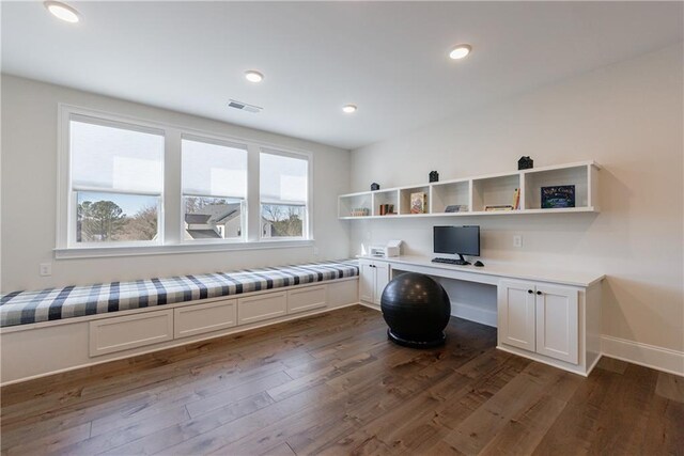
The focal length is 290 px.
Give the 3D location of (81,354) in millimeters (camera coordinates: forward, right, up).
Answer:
(2523, -2275, -1103)

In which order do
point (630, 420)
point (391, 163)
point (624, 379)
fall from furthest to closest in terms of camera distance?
point (391, 163) > point (624, 379) > point (630, 420)

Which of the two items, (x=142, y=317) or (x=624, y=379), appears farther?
(x=142, y=317)

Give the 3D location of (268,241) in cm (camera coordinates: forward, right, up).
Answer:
(454, -115, -22)

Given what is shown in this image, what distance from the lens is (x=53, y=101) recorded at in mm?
3025

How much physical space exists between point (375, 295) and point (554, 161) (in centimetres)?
271

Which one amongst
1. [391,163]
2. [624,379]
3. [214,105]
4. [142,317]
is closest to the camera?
[624,379]

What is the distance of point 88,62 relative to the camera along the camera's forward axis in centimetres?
262

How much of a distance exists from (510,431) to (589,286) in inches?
56.8

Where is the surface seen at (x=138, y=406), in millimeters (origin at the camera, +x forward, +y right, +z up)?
(2004, -1414, -1239)

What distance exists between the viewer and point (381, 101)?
349 cm

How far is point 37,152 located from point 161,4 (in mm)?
2266

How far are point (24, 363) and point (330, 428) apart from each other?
8.33 ft

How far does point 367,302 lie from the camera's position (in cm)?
441

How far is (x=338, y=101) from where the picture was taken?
11.4 feet

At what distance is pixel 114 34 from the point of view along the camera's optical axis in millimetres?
2240

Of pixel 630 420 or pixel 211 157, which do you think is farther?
pixel 211 157

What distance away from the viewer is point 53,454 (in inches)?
62.1

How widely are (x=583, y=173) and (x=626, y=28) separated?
118 cm

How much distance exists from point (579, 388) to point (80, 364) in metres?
4.11

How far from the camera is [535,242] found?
3162 millimetres

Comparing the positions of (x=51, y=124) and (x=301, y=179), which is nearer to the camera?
(x=51, y=124)

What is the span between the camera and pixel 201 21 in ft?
6.93
